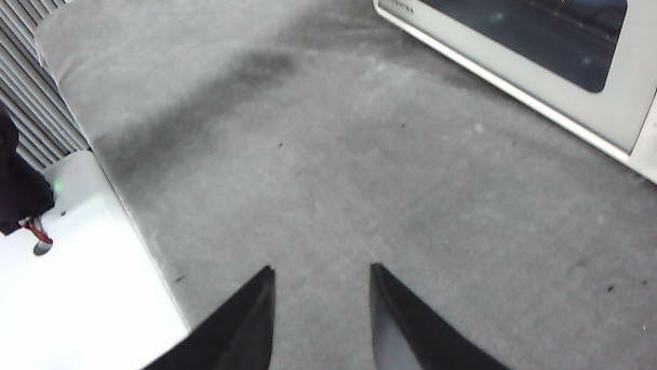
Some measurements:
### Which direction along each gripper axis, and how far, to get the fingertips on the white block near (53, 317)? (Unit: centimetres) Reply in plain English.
22.8 cm to the left, 20.2 cm down and 23.9 cm forward in the gripper frame.

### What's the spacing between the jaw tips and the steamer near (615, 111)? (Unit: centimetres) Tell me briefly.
31.0 cm.

